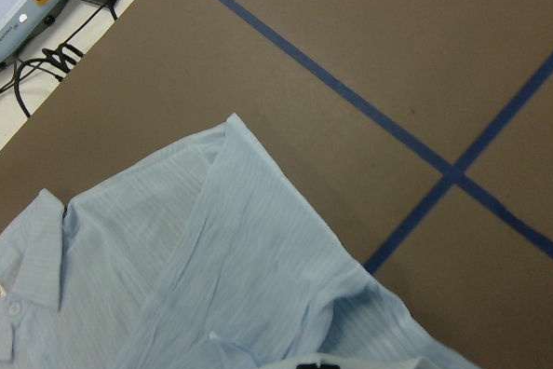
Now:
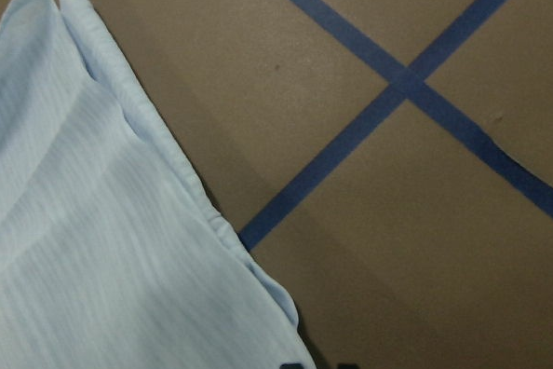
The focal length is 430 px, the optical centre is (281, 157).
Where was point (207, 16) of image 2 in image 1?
[323, 131]
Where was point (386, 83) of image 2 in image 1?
[441, 174]
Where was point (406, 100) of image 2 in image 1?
[454, 184]
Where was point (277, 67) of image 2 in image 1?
[373, 164]
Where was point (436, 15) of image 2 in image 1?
[466, 134]
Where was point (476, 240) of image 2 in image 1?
[500, 263]
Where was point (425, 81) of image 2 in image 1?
[464, 173]
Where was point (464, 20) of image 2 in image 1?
[483, 138]
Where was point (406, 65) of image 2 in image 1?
[452, 164]
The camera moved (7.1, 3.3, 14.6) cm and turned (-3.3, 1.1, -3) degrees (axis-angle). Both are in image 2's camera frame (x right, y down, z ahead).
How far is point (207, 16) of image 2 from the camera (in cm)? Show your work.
Same point in image 1: (323, 131)
Lens distortion: small
Without the rotation = (323, 131) rotated by (3.3, -1.1, 3) degrees = (317, 108)
Disparity in x = 317 − 207 = 110 px
Pixels from centre = 317 − 281 = 36 px
Depth = (focal length × move right − pixels from centre × move ahead) ÷ disparity = (430 × 7.1 − 36 × 14.6) ÷ 110 = (3053 − 525.6) ÷ 110 = 2527.4 ÷ 110 = 23.0 cm
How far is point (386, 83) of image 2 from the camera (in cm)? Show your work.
Same point in image 1: (441, 174)
Lens distortion: small
Without the rotation = (441, 174) rotated by (3.3, -1.1, 3) degrees = (431, 157)
Disparity in y = 157 − 83 = 74 px
Pixels from centre = 157 − 157 = 0 px
Depth = (focal length × move down − pixels from centre × move ahead) ÷ disparity = (430 × 3.3 − 0 × 14.6) ÷ 74 = (1419 − 0) ÷ 74 = 1419 ÷ 74 = 19.2 cm
